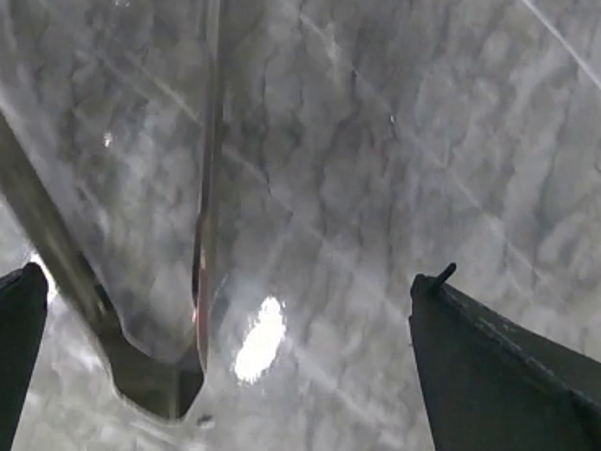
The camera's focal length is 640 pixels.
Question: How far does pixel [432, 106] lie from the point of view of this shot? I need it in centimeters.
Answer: Depth: 15.6 centimeters.

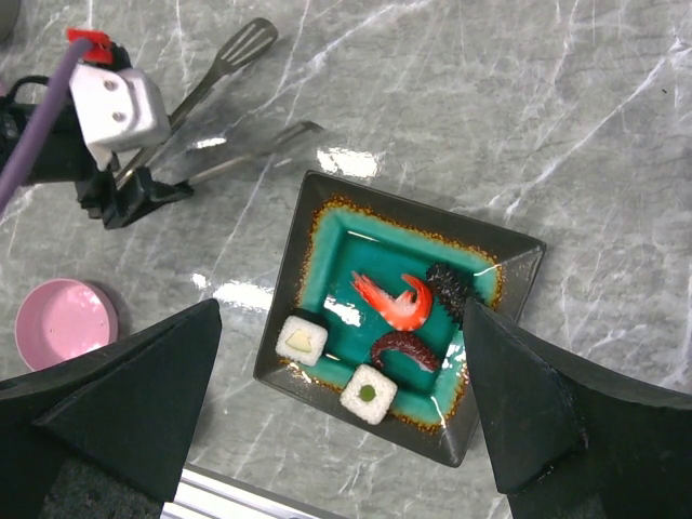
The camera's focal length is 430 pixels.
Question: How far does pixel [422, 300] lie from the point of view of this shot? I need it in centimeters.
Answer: Depth: 36.2 centimeters.

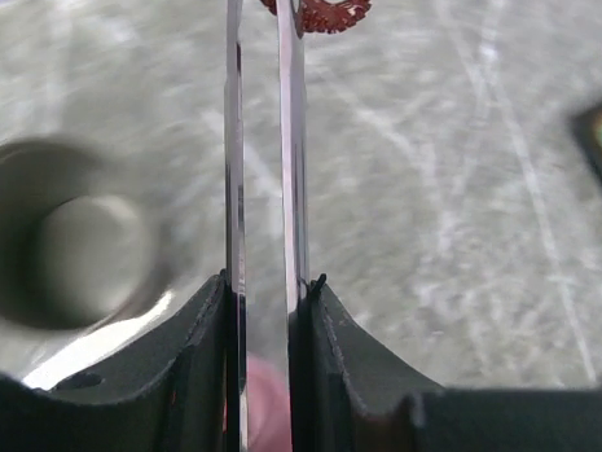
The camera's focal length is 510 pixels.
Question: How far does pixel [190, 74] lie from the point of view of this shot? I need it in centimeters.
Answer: Depth: 44.0 centimeters.

